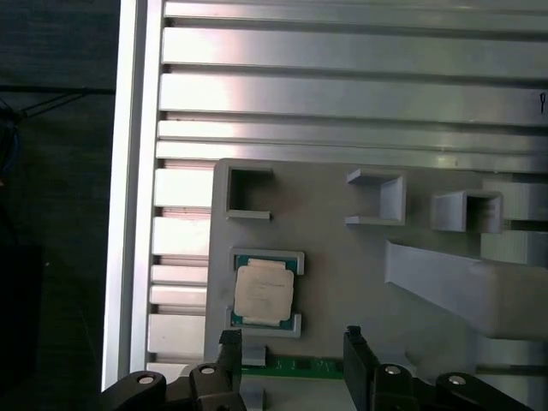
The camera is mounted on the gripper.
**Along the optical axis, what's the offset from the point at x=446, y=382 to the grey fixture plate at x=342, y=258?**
~167 millimetres

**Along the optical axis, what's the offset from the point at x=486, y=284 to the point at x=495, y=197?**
~101 millimetres

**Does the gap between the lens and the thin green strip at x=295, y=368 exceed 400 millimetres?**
nope

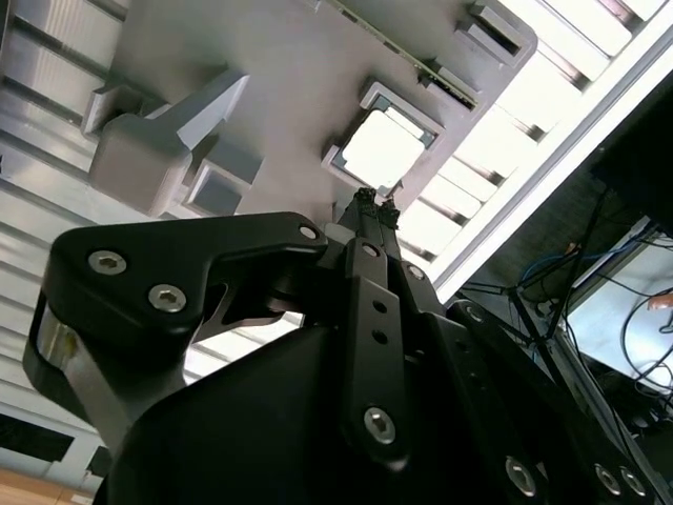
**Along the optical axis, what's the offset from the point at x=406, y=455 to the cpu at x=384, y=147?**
~208 millimetres

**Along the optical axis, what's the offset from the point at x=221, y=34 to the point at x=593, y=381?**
~857 millimetres

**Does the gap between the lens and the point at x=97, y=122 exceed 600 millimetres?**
nope

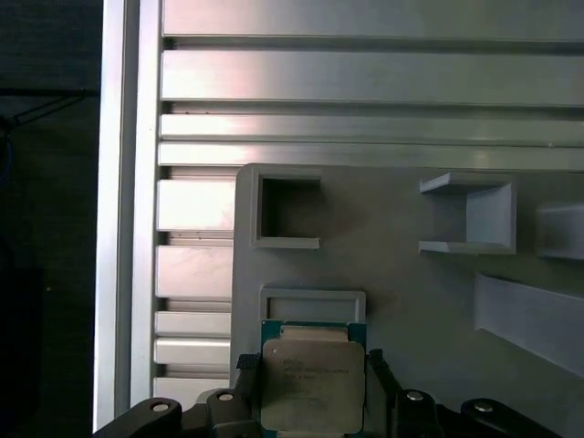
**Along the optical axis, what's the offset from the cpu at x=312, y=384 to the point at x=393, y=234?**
~63 millimetres

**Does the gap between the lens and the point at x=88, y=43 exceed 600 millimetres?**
yep

